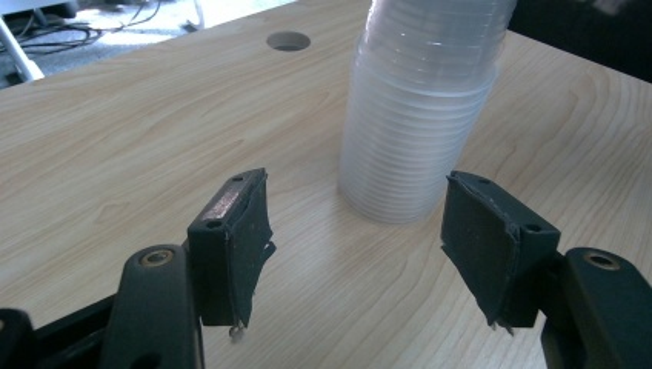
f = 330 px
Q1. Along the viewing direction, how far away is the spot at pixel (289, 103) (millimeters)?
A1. 301 mm

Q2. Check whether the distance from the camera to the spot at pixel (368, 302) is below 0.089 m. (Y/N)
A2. N

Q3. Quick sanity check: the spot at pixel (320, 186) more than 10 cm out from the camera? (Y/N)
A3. Y

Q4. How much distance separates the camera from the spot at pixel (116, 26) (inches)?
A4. 63.5 in

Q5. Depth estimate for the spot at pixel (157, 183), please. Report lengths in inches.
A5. 9.0 in

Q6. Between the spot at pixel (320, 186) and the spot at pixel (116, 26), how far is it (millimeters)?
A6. 1878 mm

